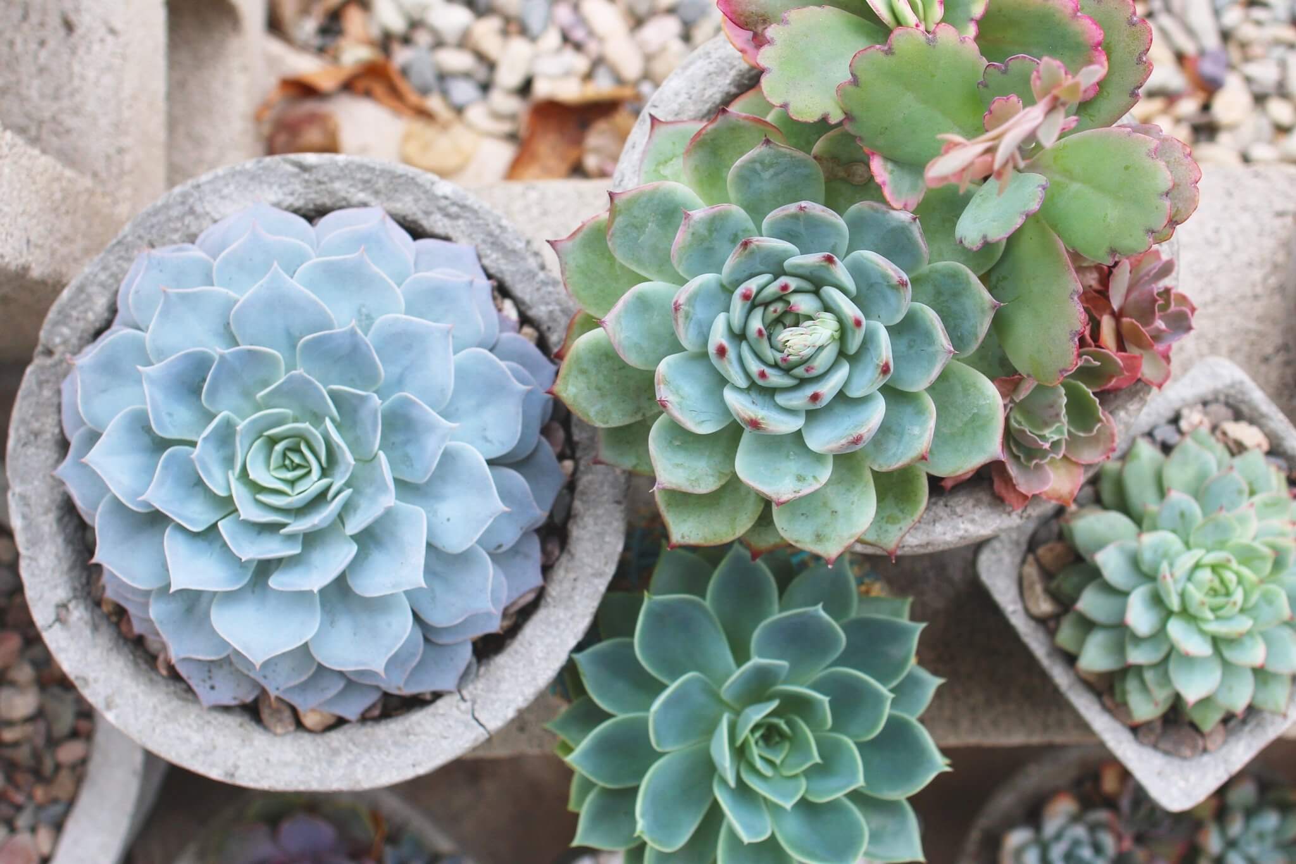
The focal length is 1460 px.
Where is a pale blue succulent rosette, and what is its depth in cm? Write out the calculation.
Location: (312, 457)
Opposite edges: (215, 225), (414, 690)
Span in the image = √((414 - 215)² + (690 - 225)²) = 506 px
True span ≈ 14.3 cm
Distance = focal length × true span / span in the image = 1460 × 14.3 / 506 = 41.3 cm
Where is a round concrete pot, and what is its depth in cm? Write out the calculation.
Location: (948, 507)
Opposite edges: (671, 75), (1017, 522)
Span in the image = √((1017 - 671)² + (522 - 75)²) = 565 px
True span ≈ 17.0 cm
Distance = focal length × true span / span in the image = 1460 × 17.0 / 565 = 43.9 cm
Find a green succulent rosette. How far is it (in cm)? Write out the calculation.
Location: (775, 340)
Opposite edges: (643, 169), (919, 514)
Span in the image = √((919 - 643)² + (514 - 169)²) = 442 px
True span ≈ 11.8 cm
Distance = focal length × true span / span in the image = 1460 × 11.8 / 442 = 39.0 cm
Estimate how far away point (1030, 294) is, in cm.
39.4
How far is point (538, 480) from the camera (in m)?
0.45
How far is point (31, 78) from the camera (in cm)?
53.8
